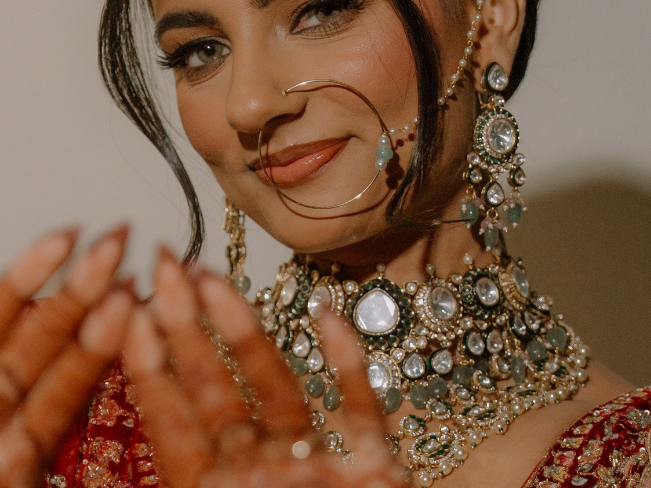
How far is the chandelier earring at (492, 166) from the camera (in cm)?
196.2
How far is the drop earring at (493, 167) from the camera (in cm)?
196.2
